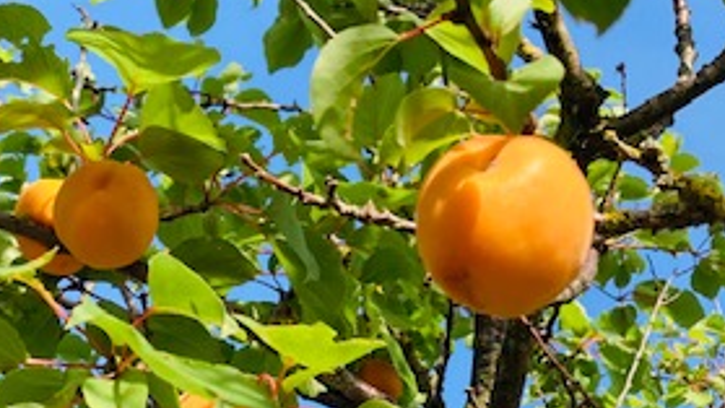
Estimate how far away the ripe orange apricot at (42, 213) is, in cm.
59.8
